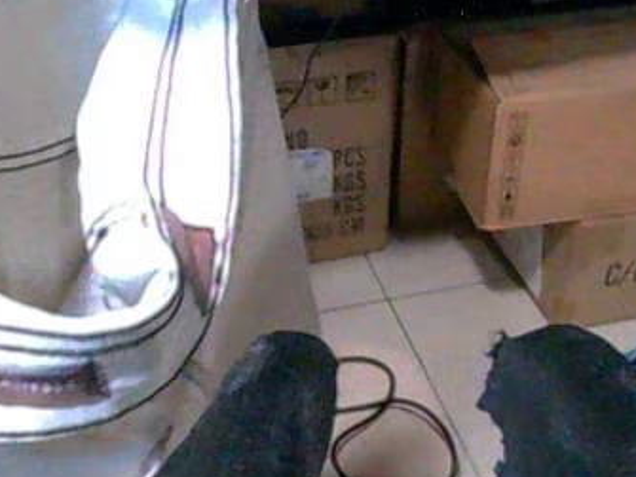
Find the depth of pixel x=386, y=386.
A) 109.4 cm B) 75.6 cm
A)
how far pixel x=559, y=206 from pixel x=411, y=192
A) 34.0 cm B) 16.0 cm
A)
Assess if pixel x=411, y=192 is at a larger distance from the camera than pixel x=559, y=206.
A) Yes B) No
A)
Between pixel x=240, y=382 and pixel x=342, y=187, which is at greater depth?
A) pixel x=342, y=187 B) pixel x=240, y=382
A)
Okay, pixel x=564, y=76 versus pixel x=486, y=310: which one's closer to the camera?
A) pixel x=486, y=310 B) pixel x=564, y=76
B)
